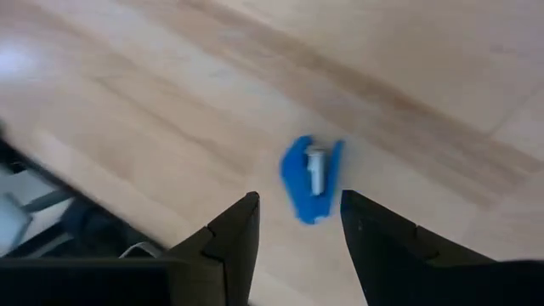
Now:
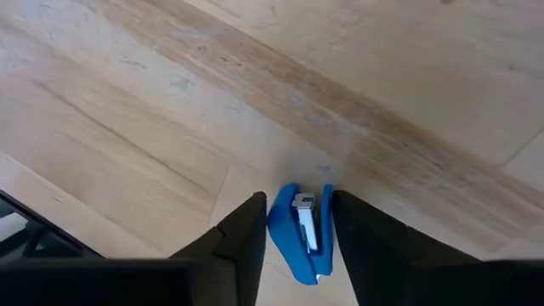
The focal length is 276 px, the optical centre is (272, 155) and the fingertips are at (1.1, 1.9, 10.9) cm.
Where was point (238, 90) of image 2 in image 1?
[268, 77]
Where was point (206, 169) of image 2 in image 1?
[237, 147]
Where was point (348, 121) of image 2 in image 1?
[361, 100]
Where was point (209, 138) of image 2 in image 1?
[241, 119]
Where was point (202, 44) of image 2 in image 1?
[239, 41]
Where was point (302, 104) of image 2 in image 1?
[322, 87]
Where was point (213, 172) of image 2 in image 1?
[244, 150]
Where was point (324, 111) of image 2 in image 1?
[340, 93]
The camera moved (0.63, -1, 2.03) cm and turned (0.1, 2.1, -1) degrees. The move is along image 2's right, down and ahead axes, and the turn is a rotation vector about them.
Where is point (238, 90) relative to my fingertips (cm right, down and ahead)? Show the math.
Same point in image 1: (268, 77)
Lens distortion: small
With the camera's turn undone = (268, 77) rotated by (-0.1, -2.1, 1) degrees = (259, 77)
Disparity in x = 259 − 238 = 21 px
Pixels from centre = 259 − 272 = -13 px
Depth = (focal length × move right − pixels from centre × move ahead) / disparity = (276 × 0.63 − (-13) × 2.03) / 21 = (173.88 − (-26.39)) / 21 = 200.27 / 21 = 9.5 cm
Right of the camera = (x − centre x) × depth / focal length = (238 − 272) × 9.5 / 276 = -1.2 cm
Down from the camera = (y − centre y) × depth / focal length = (90 − 155) × 9.5 / 276 = -2.2 cm
From the fingertips = (right, down, depth) − fingertips = (-1.2, -2.2, 9.5) − (1.1, 1.9, 10.9) = (-2.3, -4.1, -1.4) cm
Between the fingers? no
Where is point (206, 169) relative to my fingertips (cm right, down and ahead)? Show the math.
Same point in image 1: (237, 147)
Lens distortion: small
With the camera's turn undone = (237, 147) rotated by (-0.1, -2.1, 1) degrees = (227, 147)
Disparity in y = 147 − 169 = -22 px
Pixels from centre = 147 − 155 = -8 px
Depth = (focal length × move down − pixels from centre × move ahead) / disparity = (276 × (-1) − (-8) × 2.03) / (-22) = (-276 − (-16.24)) / (-22) = -259.76 / (-22) = 11.8 cm
Right of the camera = (x − centre x) × depth / focal length = (206 − 272) × 11.8 / 276 = -2.8 cm
Down from the camera = (y − centre y) × depth / focal length = (169 − 155) × 11.8 / 276 = 0.6 cm
From the fingertips = (right, down, depth) − fingertips = (-2.8, 0.6, 11.8) − (1.1, 1.9, 10.9) = (-3.9, -1.3, 0.9) cm
Between the fingers? maybe
